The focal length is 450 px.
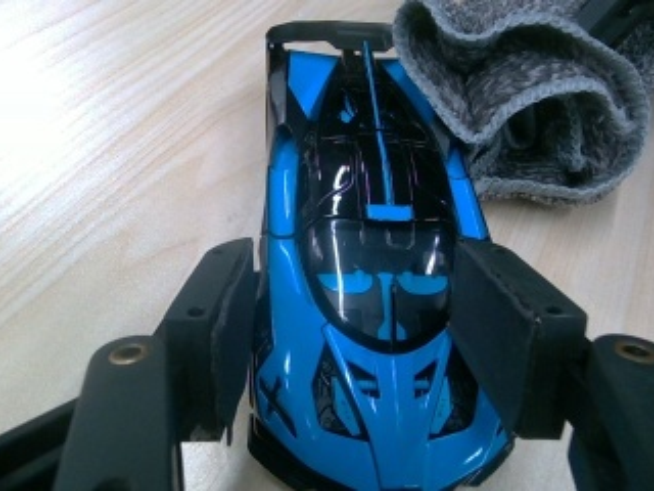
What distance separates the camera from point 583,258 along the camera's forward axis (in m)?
0.155

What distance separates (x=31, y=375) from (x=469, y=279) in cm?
11.5

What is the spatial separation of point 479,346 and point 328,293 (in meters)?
0.040

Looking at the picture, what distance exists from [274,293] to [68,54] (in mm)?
162

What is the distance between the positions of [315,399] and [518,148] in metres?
0.113

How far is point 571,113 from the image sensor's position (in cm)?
14.0

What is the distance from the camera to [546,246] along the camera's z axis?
0.513 ft

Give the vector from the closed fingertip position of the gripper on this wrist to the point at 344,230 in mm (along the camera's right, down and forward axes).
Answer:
(-2, -12, 1)

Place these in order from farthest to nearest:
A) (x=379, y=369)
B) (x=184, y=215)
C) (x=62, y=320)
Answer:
(x=184, y=215) → (x=62, y=320) → (x=379, y=369)

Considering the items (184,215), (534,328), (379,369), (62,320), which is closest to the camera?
(534,328)

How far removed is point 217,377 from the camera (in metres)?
0.070

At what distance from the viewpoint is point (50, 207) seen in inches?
5.75

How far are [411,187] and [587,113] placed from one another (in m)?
0.067

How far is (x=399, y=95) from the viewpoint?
14.5 cm

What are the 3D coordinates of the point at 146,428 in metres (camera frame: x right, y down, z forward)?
(-0.022, 0.022, 0.052)

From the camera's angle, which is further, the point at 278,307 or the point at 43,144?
the point at 43,144

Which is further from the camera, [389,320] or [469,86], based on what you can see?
[469,86]

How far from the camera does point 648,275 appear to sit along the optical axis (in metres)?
0.154

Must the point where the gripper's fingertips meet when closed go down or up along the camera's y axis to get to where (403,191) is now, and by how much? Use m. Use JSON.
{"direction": "up", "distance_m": 0.022}

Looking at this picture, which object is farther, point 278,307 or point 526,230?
point 526,230

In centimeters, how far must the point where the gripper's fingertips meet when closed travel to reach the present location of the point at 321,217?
1.7

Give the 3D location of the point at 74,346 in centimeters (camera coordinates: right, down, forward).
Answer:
(-7.1, 2.8, 12.2)

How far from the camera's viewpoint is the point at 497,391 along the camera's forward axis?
7.8 centimetres

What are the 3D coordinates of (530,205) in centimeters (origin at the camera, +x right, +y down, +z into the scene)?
(7.5, -1.5, 16.7)

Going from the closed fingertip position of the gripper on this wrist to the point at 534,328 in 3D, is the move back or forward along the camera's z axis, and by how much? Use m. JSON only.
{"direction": "back", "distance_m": 0.046}

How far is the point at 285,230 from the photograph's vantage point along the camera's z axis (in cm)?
12.0

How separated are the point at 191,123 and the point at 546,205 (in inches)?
5.50
